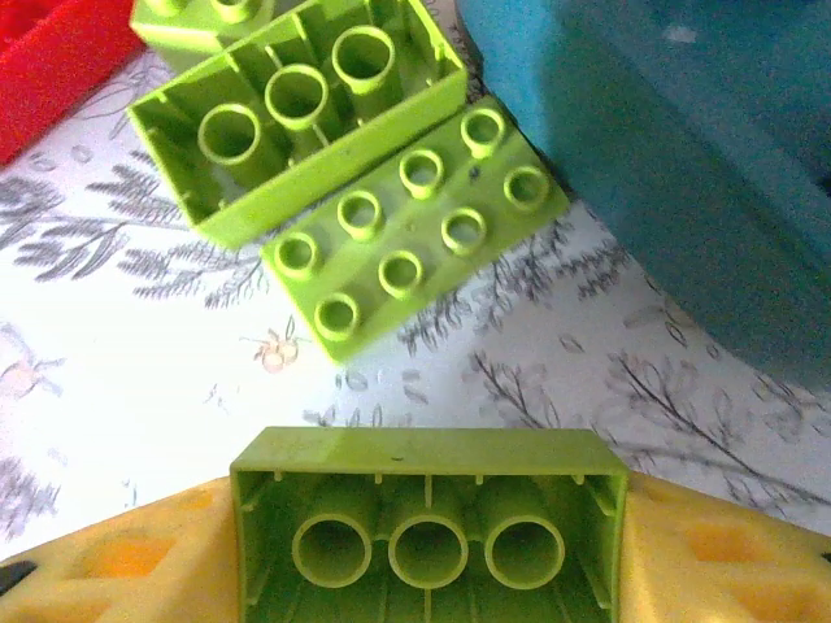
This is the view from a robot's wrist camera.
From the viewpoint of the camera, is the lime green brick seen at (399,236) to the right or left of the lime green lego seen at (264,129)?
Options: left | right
right
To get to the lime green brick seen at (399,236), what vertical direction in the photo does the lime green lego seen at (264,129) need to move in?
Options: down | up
down
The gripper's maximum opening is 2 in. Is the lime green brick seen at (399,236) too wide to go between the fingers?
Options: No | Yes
No
